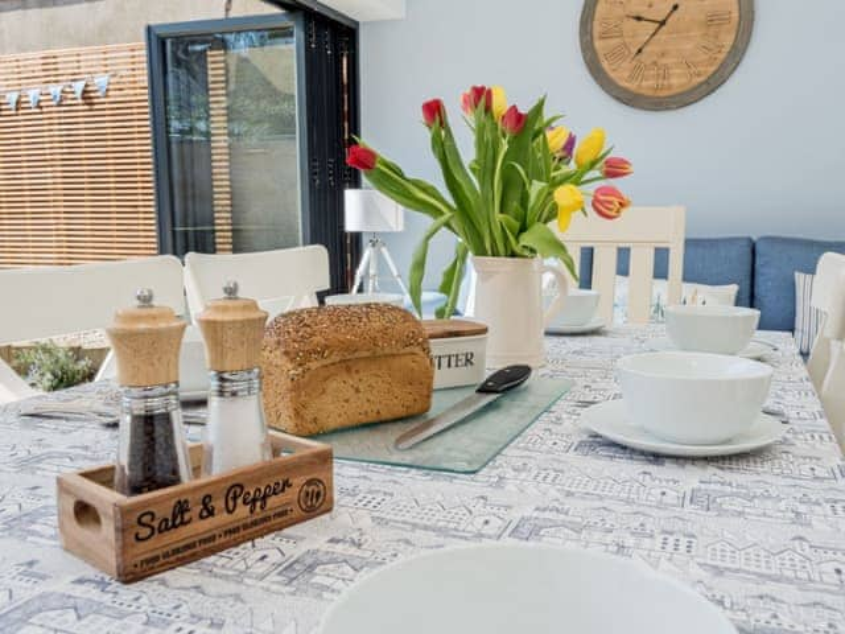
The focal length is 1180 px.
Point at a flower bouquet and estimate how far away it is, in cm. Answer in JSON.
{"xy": [499, 184], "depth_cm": 161.2}
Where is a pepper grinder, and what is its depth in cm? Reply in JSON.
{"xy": [148, 396], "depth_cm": 95.3}
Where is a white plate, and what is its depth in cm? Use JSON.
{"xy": [652, 444], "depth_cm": 115.8}
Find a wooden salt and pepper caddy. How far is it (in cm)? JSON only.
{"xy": [200, 498], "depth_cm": 94.3}
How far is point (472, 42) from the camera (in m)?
4.520
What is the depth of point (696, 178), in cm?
418.8
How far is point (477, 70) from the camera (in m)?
4.528
